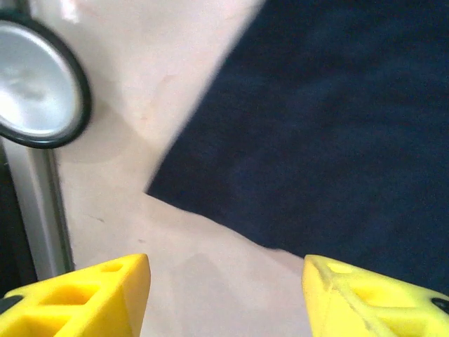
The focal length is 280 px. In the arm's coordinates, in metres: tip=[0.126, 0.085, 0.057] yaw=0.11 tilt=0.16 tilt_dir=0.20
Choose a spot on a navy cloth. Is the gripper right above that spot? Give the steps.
Navy cloth: pixel (312, 149)
Where the gripper would land: (212, 198)
Error right in the picture ≈ 0.048 m
Error up in the picture ≈ 0.023 m
Picture right, in the arm's axes = (cos(yaw), sin(yaw)) = (cos(0.11), sin(0.11)) = (0.994, 0.110)
Picture up, in the arm's axes = (-sin(yaw), cos(yaw)) = (-0.110, 0.994)
Move = error right × picture right + error up × picture up = 0.048 × (0.994, 0.110) + 0.023 × (-0.110, 0.994) = (0.045, 0.028) m
Target = tip + move = (0.126, 0.085) + (0.045, 0.028) = (0.171, 0.113) m
Distance to move = √(0.045² + 0.028²) = 0.053 m
Lined up (within 0.02 m)? 0.053 ≥ 0.02, so no
